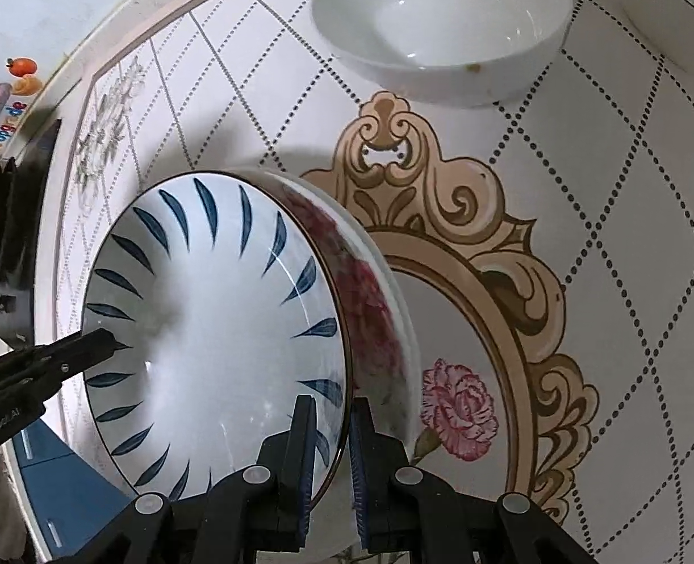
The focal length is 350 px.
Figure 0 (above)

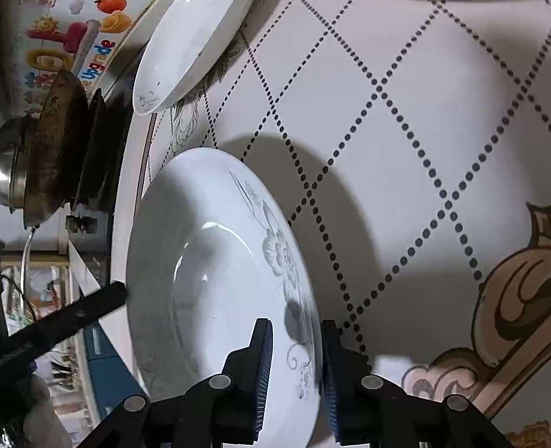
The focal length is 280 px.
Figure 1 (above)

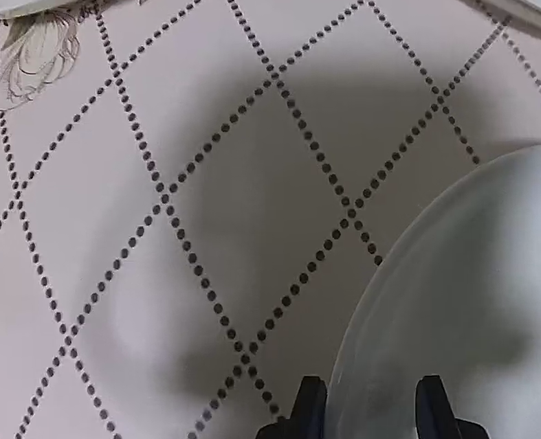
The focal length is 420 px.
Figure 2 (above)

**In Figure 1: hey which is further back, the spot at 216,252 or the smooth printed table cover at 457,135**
the spot at 216,252

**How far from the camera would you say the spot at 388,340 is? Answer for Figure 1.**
roughly 9.8 cm

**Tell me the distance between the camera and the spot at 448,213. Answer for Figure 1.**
roughly 8.8 cm

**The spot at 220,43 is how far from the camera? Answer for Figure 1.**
roughly 18.3 cm

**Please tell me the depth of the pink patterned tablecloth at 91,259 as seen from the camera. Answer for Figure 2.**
roughly 18.0 cm

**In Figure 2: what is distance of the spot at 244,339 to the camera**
roughly 17.1 cm

